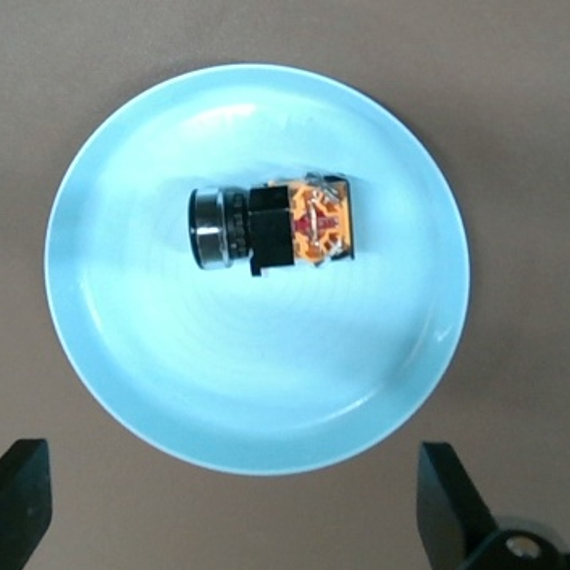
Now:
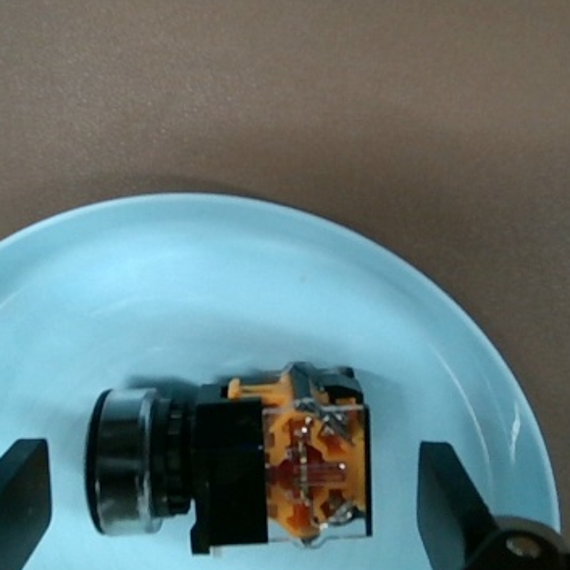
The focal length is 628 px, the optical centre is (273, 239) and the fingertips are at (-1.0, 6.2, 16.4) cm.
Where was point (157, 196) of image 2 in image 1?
[223, 66]
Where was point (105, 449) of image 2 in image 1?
[200, 219]
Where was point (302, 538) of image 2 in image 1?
[314, 263]
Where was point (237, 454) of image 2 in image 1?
[274, 214]
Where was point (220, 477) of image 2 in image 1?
[265, 228]
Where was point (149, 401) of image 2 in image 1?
[221, 193]
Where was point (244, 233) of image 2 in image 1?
[275, 90]
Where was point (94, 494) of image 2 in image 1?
[196, 244]
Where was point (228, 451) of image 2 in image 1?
[269, 212]
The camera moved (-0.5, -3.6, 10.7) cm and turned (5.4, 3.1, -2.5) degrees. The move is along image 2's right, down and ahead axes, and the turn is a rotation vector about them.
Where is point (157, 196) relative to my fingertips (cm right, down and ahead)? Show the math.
Match in image 1: (223, 66)
Lens distortion: small
Without the rotation = (223, 66) rotated by (-5.4, -3.1, 2.5) degrees = (196, 125)
Shift in y = 125 − 196 = -71 px
Pixels from centre = 125 − 239 = -114 px
Depth = (focal length × move down − pixels from centre × move ahead) ÷ shift = (628 × (-3.6) − (-114) × 10.7) ÷ (-71) = (-2260.8 − (-1219.8)) ÷ (-71) = -1041 ÷ (-71) = 14.7 cm
Right of the camera = (x − centre x) × depth ÷ focal length = (157 − 273) × 14.7 ÷ 628 = -2.7 cm
Down from the camera = (y − centre y) × depth ÷ focal length = (196 − 239) × 14.7 ÷ 628 = -1.0 cm
Offset = (right, down, depth) − fingertips = (-2.7, -1.0, 14.7) − (-1.0, 6.2, 16.4) = (-1.7, -7.2, -1.7) cm
If I closed now, would that point be between the fingertips? no
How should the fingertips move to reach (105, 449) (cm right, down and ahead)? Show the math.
Match in image 1: (200, 219)
Lens distortion: small
Without the rotation = (200, 219) rotated by (-5.4, -3.1, 2.5) degrees = (165, 274)
Shift in y = 274 − 449 = -175 px
Pixels from centre = 274 − 239 = 35 px
Depth = (focal length × move down − pixels from centre × move ahead) ÷ shift = (628 × (-3.6) − 35 × 10.7) ÷ (-175) = (-2260.8 − 374.5) ÷ (-175) = -2635.3 ÷ (-175) = 15.1 cm
Right of the camera = (x − centre x) × depth ÷ focal length = (105 − 273) × 15.1 ÷ 628 = -4.0 cm
Down from the camera = (y − centre y) × depth ÷ focal length = (449 − 239) × 15.1 ÷ 628 = 5.0 cm
Offset = (right, down, depth) − fingertips = (-4.0, 5.0, 15.1) − (-1.0, 6.2, 16.4) = (-3.0, -1.2, -1.3) cm
If I closed now, would that point be between the fingertips? maybe
